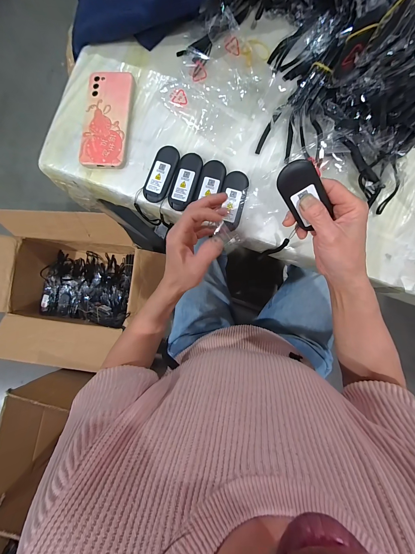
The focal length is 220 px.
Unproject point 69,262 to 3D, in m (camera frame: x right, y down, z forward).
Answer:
(-0.650, -0.070, 1.055)

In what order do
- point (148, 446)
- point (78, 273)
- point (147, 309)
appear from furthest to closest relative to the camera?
point (78, 273) → point (147, 309) → point (148, 446)

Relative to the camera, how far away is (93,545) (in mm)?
142

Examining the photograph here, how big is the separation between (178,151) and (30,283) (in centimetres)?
90.9

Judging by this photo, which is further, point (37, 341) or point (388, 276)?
point (37, 341)

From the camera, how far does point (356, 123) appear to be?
298mm

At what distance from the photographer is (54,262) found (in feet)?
3.360

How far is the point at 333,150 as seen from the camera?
326 mm

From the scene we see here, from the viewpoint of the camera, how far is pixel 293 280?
1.921ft

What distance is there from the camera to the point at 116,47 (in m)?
0.396

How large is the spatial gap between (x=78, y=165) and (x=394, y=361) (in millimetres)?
584

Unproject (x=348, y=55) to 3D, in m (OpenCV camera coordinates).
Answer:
(0.180, -0.283, 0.287)

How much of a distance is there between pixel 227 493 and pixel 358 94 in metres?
0.450

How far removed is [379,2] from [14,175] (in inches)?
59.07

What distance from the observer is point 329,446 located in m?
0.199

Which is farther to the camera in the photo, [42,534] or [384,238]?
[384,238]

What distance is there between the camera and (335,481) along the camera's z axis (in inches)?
6.78

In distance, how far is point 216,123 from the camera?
36.7 cm

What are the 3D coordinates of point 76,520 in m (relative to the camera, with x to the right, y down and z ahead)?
(-0.087, 0.161, 0.149)

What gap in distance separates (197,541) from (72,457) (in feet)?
0.364

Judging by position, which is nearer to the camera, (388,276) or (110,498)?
(110,498)

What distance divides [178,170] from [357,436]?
40.2 cm

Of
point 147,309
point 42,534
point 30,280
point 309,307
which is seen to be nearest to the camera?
point 42,534
